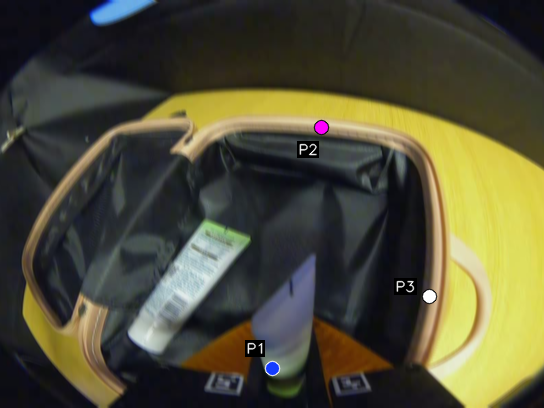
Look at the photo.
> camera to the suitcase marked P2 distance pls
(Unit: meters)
0.192m
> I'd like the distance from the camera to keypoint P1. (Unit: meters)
0.069m
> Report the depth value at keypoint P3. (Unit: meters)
0.088m
